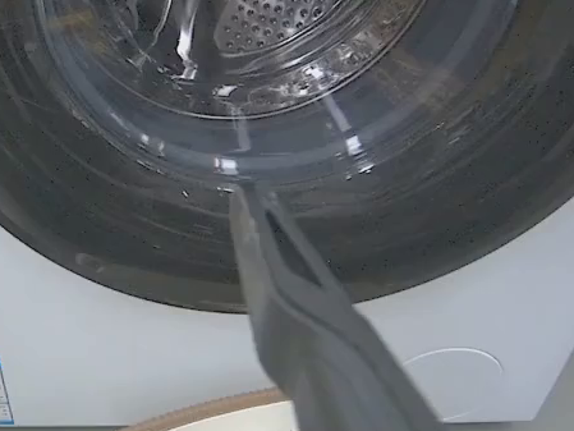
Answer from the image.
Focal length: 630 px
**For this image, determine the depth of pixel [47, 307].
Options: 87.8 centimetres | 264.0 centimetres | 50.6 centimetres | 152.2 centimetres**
50.6 centimetres

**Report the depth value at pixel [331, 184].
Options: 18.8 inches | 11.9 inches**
18.8 inches

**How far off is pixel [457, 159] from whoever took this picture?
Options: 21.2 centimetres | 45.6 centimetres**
45.6 centimetres

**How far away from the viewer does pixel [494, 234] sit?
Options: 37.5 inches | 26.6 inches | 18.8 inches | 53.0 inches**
18.8 inches

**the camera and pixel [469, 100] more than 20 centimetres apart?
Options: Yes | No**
Yes

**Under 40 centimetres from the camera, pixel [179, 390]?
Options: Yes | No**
No

